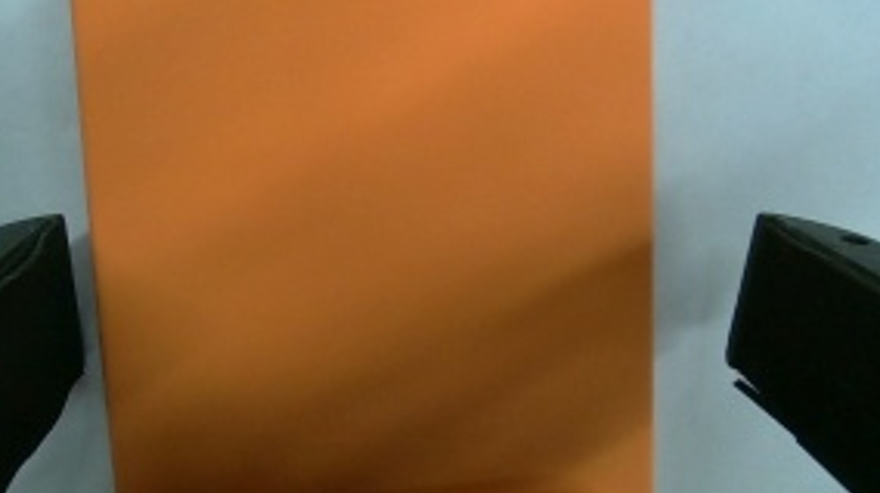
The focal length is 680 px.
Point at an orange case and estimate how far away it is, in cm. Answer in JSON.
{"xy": [364, 29], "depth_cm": 7.8}
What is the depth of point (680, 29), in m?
0.10
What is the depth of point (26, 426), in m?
0.07
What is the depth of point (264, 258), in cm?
9.0
